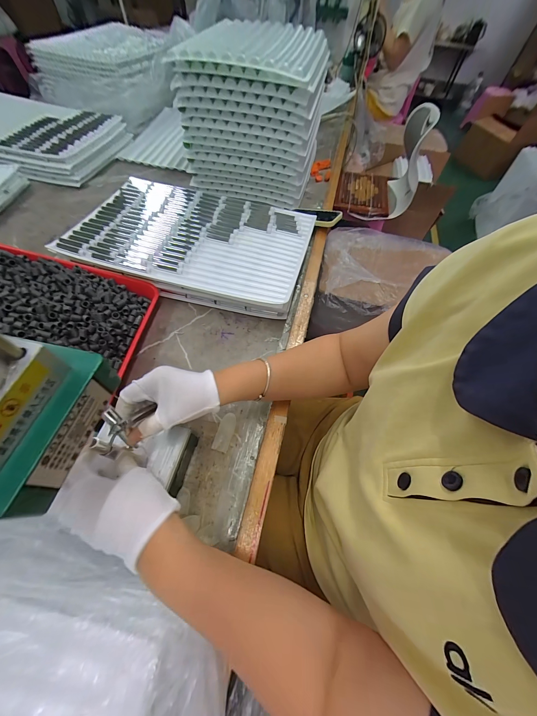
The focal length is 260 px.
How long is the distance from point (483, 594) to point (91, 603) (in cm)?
34.1

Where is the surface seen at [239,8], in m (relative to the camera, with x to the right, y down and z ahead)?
(-0.126, -1.510, 1.106)

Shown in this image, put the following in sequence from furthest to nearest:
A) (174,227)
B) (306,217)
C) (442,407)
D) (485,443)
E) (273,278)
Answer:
1. (306,217)
2. (174,227)
3. (273,278)
4. (442,407)
5. (485,443)

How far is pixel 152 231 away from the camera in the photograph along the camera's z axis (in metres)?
0.556

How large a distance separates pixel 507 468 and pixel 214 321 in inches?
18.46

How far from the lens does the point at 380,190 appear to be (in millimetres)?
1248

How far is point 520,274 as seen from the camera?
0.173m

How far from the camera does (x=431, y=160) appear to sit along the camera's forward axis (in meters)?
1.487

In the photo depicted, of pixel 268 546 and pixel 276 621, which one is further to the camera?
pixel 268 546

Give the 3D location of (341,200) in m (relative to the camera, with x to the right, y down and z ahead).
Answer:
(0.350, -0.752, 1.220)

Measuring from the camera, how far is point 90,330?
0.425 metres

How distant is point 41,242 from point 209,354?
51.5cm

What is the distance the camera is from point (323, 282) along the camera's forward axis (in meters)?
0.881

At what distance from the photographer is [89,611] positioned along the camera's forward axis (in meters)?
0.256

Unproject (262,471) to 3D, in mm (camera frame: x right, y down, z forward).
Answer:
(-8, 159, 359)

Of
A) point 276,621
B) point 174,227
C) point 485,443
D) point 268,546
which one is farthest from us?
point 174,227

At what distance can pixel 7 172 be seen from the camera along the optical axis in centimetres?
69.1

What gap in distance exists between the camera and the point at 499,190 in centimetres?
178.6

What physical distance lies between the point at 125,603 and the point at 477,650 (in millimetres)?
293

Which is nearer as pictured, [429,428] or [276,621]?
[429,428]

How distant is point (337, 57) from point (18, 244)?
1.779 m

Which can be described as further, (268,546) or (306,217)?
(306,217)

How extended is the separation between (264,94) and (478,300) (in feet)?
2.114
